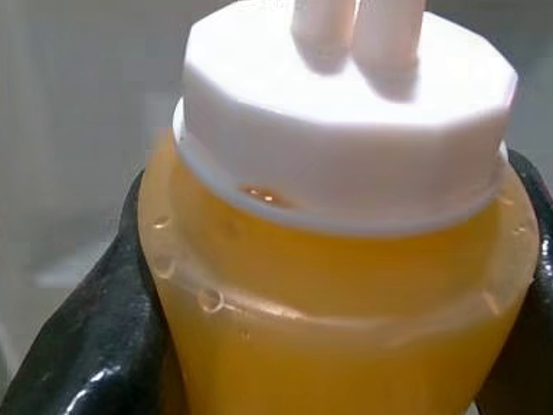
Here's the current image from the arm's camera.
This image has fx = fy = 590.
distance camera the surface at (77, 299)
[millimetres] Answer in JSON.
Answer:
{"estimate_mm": 63}
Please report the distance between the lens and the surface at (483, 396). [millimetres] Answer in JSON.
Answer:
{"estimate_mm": 76}
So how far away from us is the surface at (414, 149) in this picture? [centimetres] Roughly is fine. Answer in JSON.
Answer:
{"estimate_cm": 6}
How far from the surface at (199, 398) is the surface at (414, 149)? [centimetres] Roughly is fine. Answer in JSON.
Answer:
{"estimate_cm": 4}
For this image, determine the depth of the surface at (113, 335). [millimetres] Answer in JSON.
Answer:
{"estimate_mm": 58}
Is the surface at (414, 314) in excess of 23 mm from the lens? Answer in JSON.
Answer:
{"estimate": true}
